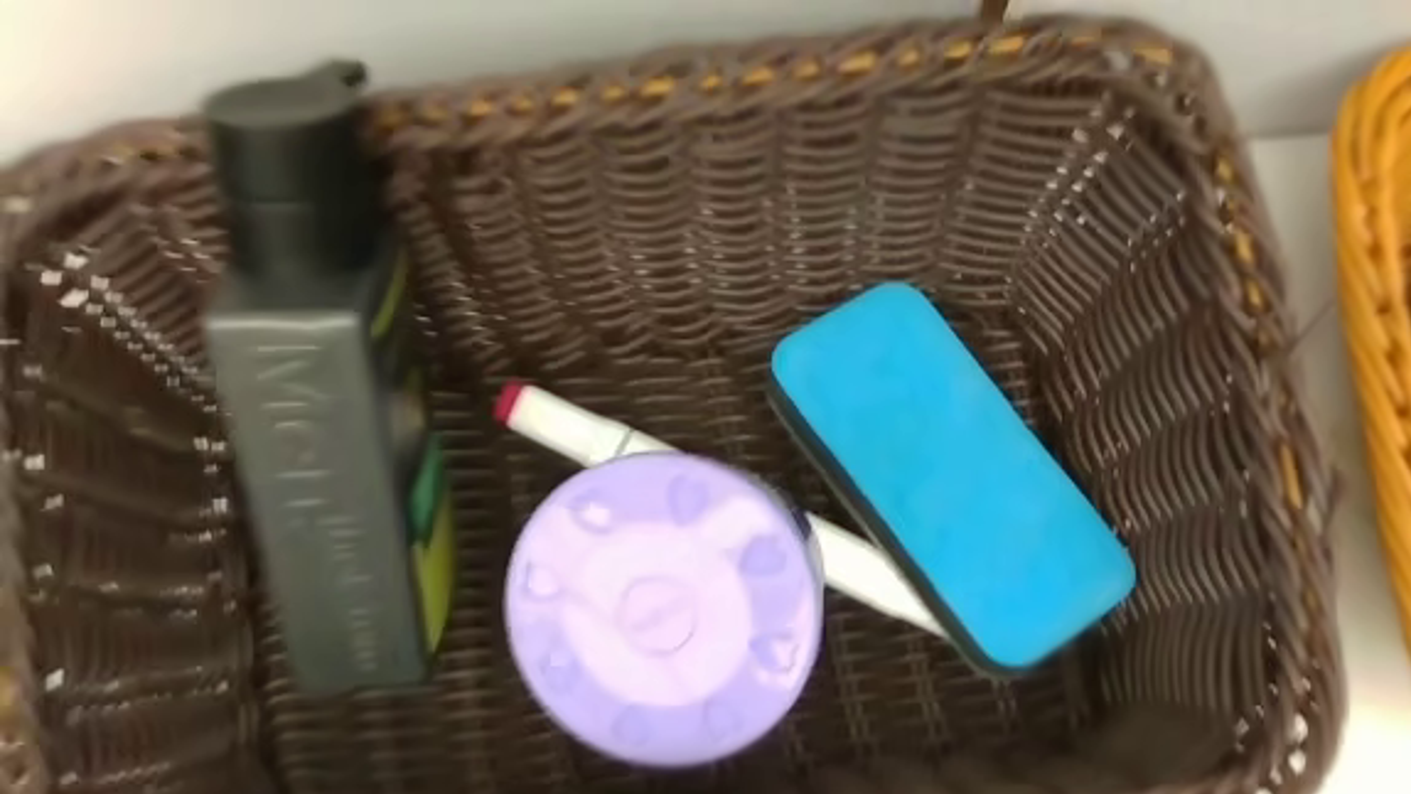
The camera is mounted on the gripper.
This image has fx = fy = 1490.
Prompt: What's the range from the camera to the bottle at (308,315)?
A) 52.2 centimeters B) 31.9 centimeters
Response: B

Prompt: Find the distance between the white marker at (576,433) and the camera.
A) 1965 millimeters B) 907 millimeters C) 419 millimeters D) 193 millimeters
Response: C

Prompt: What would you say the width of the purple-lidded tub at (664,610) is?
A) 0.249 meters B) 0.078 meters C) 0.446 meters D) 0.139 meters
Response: B

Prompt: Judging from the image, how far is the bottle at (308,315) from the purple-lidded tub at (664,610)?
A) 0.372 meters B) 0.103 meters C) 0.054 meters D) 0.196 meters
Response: B

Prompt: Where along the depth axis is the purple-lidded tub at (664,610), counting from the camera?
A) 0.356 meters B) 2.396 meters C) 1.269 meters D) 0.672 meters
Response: A

